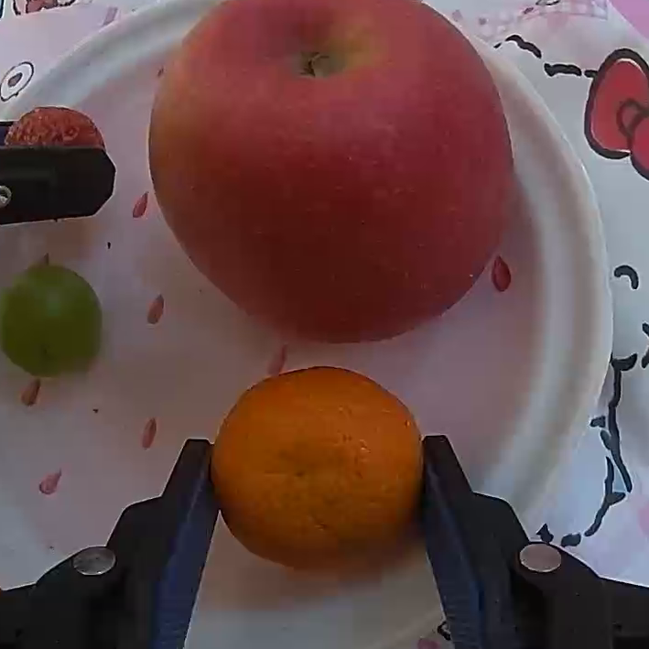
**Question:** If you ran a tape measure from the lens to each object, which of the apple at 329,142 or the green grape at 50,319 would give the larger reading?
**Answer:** the green grape

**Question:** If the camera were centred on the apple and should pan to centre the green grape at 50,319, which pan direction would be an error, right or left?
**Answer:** right

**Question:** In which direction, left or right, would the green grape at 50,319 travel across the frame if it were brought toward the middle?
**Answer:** right

